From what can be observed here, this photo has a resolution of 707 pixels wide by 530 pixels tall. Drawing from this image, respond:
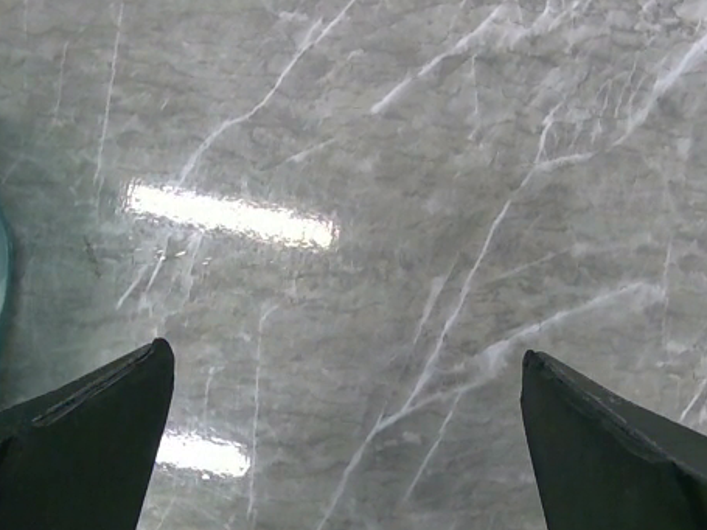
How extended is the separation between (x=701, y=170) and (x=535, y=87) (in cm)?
9.3

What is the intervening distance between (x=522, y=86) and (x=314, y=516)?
22.8 cm

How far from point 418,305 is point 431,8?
0.143m

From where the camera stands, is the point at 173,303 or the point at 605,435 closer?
the point at 605,435

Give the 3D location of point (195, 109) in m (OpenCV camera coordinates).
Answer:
(-0.073, -0.072, 0.287)

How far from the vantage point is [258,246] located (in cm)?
28.5

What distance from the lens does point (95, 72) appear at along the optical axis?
0.286 meters

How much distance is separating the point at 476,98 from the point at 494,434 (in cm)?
16.2

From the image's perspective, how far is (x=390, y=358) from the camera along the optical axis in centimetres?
28.6

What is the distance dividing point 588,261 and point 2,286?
0.269 meters

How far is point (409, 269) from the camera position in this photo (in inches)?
11.36

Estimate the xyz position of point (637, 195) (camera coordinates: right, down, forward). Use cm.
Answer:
(14.0, -3.4, 29.6)

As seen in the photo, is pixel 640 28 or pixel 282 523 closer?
pixel 282 523

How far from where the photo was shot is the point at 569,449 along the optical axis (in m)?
0.112

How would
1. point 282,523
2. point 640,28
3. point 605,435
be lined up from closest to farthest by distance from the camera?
point 605,435 → point 282,523 → point 640,28

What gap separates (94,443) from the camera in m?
0.108

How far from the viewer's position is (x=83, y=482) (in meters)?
0.105

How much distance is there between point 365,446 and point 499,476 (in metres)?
0.066

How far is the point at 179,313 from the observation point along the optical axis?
0.282 m

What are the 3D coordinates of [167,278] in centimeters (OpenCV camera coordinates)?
(-8.6, 0.7, 28.3)

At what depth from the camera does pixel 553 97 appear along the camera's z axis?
0.973 feet

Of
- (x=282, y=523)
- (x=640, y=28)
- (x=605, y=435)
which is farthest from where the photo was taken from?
(x=640, y=28)
